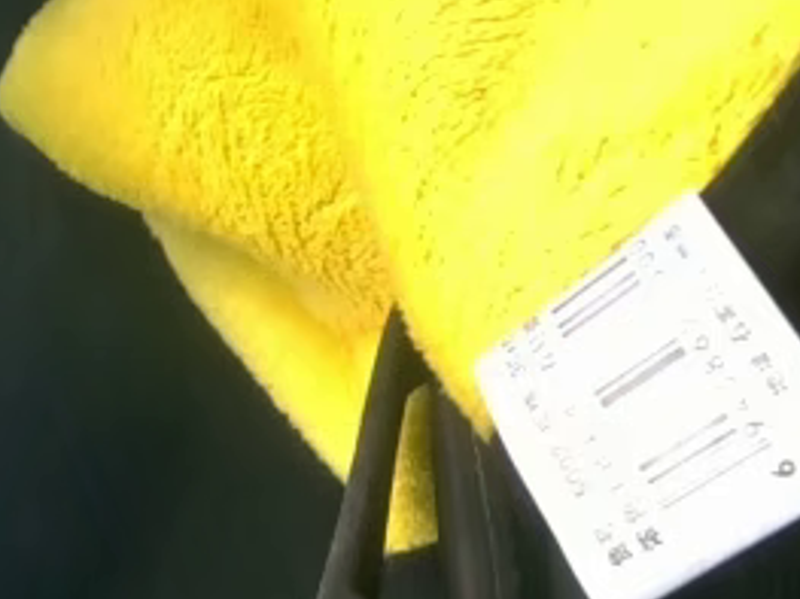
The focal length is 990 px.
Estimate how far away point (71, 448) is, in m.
0.208
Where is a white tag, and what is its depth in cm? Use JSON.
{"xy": [685, 436], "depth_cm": 8.0}
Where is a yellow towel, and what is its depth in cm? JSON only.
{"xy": [433, 19], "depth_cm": 12.4}
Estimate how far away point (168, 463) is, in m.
0.189
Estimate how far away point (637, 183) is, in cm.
9.8
